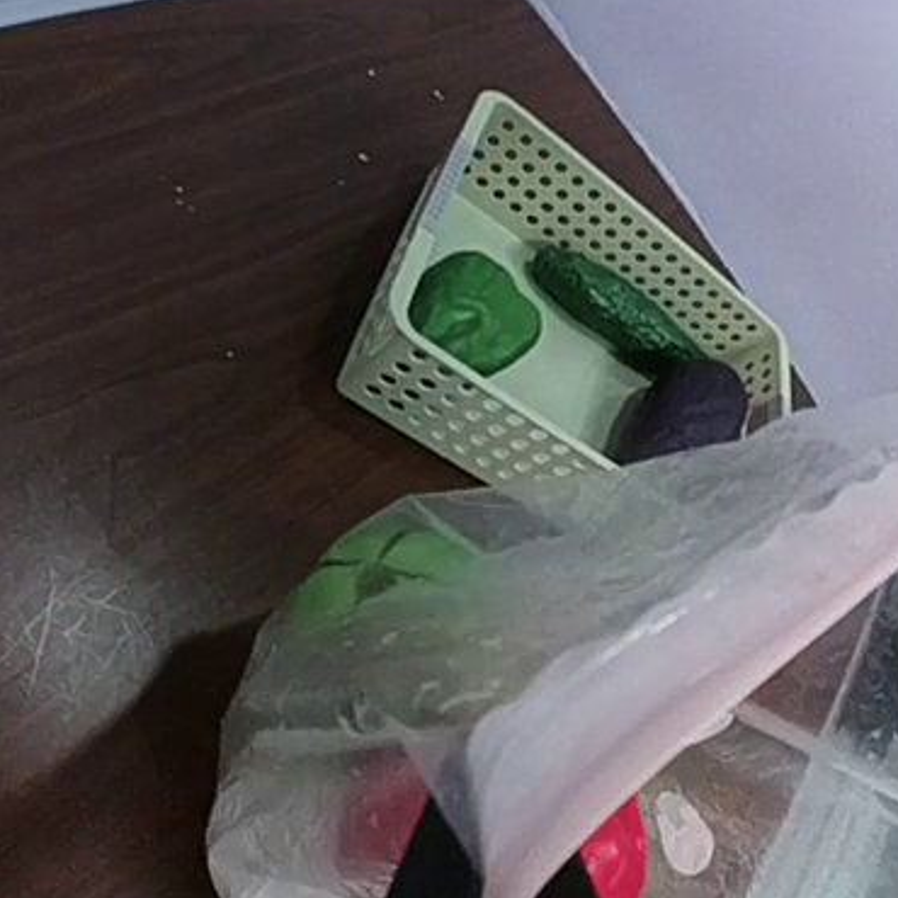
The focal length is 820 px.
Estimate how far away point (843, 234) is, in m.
0.726
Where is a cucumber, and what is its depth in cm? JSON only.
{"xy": [578, 285], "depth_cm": 54.4}
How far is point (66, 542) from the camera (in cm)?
30.9
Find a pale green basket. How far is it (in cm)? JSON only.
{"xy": [515, 190], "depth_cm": 54.0}
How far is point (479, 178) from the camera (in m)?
0.536
